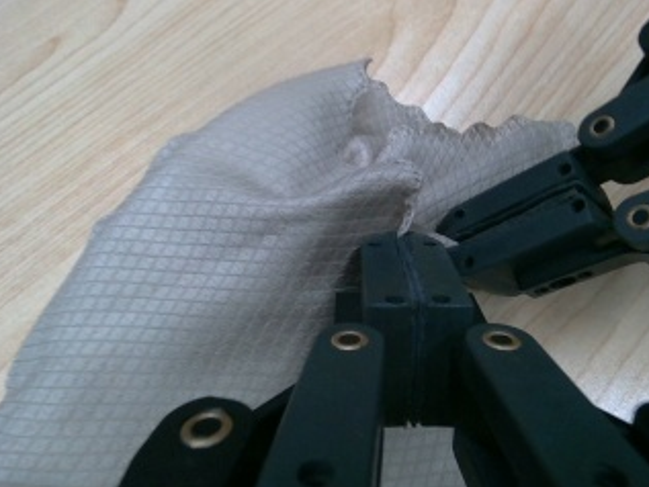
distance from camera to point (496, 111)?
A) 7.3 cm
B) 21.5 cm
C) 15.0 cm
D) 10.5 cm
C
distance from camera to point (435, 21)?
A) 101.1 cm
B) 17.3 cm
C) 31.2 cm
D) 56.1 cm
B
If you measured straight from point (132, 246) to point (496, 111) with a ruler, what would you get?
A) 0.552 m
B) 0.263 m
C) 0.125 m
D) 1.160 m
C
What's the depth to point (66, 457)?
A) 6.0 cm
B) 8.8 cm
B
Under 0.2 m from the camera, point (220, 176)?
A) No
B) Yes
B
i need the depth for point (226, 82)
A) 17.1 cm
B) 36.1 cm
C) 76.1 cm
A
